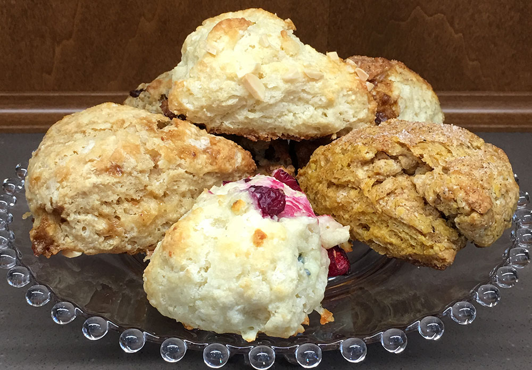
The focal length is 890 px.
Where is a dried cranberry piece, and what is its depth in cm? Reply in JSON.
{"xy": [268, 200], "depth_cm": 36.6}
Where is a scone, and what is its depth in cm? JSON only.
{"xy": [122, 179], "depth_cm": 38.9}
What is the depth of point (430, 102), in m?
0.478
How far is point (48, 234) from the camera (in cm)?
39.1
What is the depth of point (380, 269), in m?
0.406
